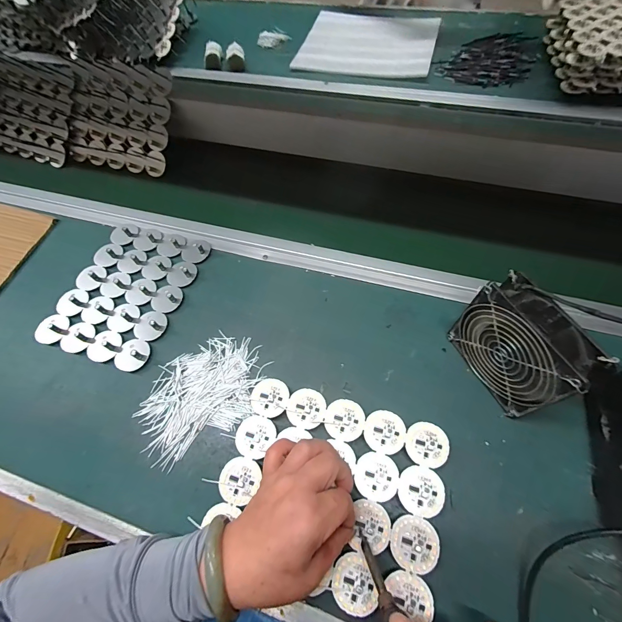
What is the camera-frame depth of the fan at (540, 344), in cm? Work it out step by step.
Edge pixels: (483, 286), (582, 393)
Physical size across the line of sight ~ 15.2 cm
Size in the image = sqrt((582 - 483)**2 + (393 - 286)**2) = 146 px
Focal length ~ 320 px
Distance from the camera = focal length * physical size / size in the image = 320 * 15.2 / 146 = 33.3 cm
